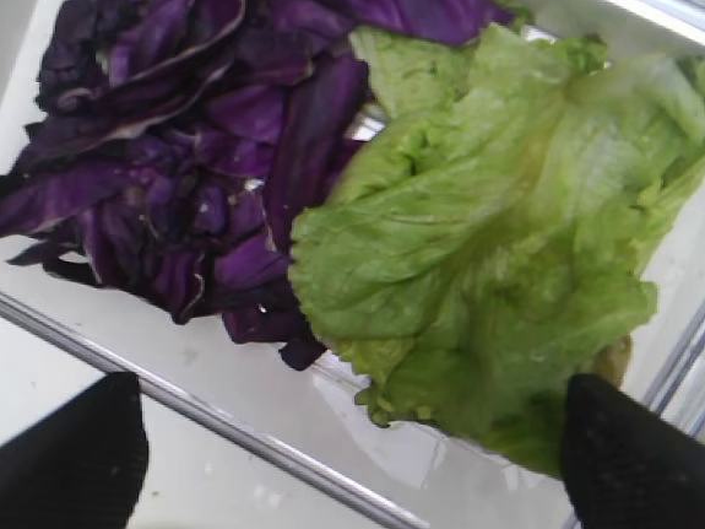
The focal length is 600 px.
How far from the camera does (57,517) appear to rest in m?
0.089

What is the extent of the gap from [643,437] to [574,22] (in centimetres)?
11.0

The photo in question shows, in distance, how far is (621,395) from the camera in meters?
0.106

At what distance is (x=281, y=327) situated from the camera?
18.5 centimetres

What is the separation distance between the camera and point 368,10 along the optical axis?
0.526 ft

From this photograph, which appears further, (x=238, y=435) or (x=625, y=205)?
(x=238, y=435)

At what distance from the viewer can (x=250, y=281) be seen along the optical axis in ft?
0.596

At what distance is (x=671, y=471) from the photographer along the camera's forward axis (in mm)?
83

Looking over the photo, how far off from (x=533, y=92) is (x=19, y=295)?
179 millimetres

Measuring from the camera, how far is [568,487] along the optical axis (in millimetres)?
117

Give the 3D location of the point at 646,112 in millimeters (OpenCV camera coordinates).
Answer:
(72, -37, 148)

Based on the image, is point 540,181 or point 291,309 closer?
point 540,181

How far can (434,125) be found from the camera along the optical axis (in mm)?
157

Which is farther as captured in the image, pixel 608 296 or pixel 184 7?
pixel 184 7

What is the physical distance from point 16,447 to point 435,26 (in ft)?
0.443

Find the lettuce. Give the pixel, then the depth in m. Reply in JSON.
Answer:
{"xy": [511, 248], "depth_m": 0.162}

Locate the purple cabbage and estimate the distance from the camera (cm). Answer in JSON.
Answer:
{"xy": [194, 150], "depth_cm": 17.2}

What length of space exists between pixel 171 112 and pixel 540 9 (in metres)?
0.102

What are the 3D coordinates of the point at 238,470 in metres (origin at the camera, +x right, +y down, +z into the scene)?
(-0.039, 0.070, 0.205)
